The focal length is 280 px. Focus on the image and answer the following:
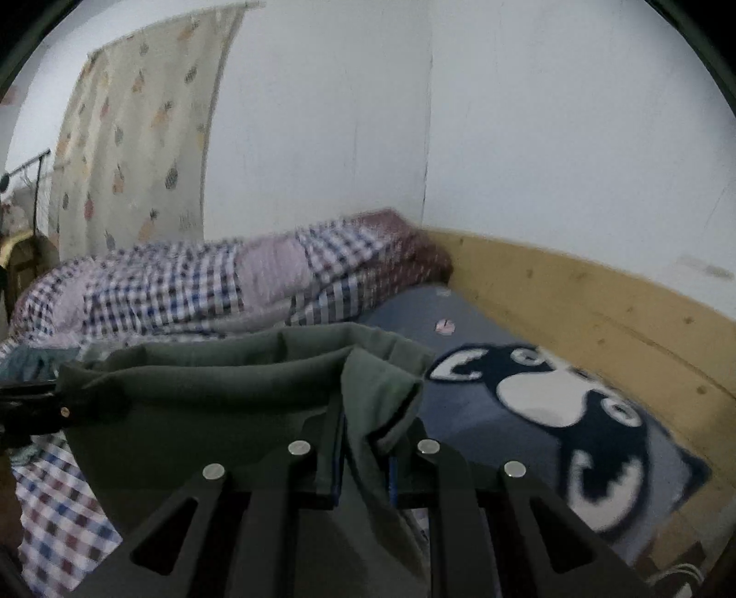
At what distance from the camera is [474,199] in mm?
903

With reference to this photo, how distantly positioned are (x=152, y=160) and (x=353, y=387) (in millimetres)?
1540

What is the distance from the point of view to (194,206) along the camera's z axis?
108.2 cm

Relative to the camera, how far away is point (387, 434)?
0.289ft

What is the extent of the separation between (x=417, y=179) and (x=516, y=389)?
3.890 ft

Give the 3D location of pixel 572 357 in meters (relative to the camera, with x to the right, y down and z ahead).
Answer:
(0.423, 0.078, 0.455)

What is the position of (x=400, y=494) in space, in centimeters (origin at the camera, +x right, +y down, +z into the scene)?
(1.0, 4.7, 6.5)

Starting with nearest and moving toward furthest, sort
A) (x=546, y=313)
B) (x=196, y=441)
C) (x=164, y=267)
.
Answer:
(x=196, y=441)
(x=546, y=313)
(x=164, y=267)

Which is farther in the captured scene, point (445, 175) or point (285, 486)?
point (445, 175)

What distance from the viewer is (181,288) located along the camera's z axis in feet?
2.463

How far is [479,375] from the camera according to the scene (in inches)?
17.18

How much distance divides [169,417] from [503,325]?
737 millimetres

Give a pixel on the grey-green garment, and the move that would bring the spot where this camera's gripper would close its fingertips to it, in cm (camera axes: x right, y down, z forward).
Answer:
(221, 405), offset (-7.0, 0.6, -0.6)

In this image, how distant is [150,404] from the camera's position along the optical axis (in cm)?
12.4

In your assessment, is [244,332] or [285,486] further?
[244,332]

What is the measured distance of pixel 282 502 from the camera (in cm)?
5.6

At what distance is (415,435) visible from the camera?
0.089 metres

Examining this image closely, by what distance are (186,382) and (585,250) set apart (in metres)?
0.703
